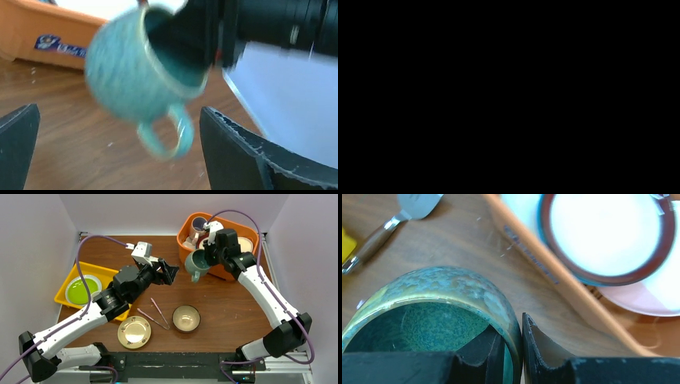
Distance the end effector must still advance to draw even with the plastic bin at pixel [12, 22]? 0.247 m
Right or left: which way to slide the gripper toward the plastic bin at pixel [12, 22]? left
